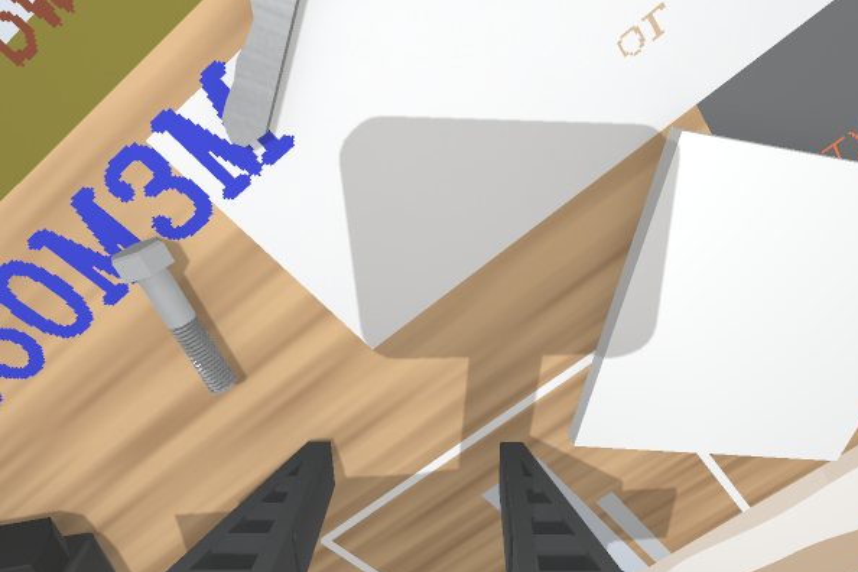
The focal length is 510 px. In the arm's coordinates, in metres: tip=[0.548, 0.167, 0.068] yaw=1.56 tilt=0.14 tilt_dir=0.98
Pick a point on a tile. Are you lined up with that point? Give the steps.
Tile: pixel (757, 302)
Spot straight below the gripper: (415, 449)
Error right in the picture: about 0.069 m
Error up in the picture: about 0.036 m
Picture right, in the arm's axes = (cos(yaw), sin(yaw)) = (cos(1.56), sin(1.56)) = (0.011, 1.000)
Picture up, in the arm's axes = (-sin(yaw), cos(yaw)) = (-1.000, 0.011)
Move = error right * picture right + error up * picture up = 0.069 * (0.011, 1.000) + 0.036 * (-1.000, 0.011) = (-0.035, 0.069) m
Goal = tip + move = (0.548, 0.167) + (-0.035, 0.069) = (0.513, 0.236) m
Distance to move = sqrt((-0.035)^2 + 0.069^2) = 0.077 m
Lined up (within 0.02 m)? 0.077 >= 0.02, so no
